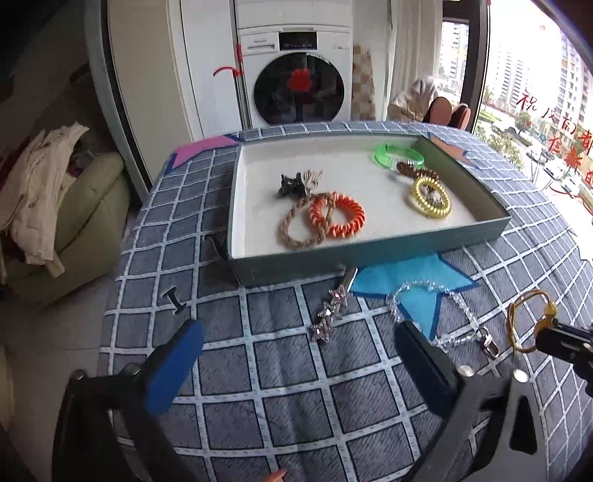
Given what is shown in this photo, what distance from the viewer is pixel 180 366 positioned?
0.076m

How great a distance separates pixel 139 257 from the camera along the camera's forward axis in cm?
24.2

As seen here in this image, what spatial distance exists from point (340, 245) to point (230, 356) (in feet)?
0.442

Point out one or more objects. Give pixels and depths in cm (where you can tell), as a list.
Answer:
- silver star-shaped hair clip (332, 311): 19.8 cm
- orange spiral hair tie (337, 217)
- metal clasp (489, 345)

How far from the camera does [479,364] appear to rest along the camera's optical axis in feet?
0.492

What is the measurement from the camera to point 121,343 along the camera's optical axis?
166 mm

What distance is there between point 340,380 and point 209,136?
134.8 cm

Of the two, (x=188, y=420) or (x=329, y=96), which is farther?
(x=329, y=96)

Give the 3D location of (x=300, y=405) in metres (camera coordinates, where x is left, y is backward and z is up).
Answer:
(-0.001, -0.144, -0.114)

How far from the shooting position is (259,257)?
0.192 m

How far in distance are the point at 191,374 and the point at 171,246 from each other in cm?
16.3

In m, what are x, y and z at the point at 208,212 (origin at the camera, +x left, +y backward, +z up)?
(0.126, -0.297, 0.058)

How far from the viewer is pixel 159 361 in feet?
0.217

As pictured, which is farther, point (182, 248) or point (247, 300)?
point (182, 248)

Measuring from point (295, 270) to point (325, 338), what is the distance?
0.068 metres

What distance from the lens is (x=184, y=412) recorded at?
0.442ft

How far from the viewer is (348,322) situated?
0.191 meters

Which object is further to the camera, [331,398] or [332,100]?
[332,100]
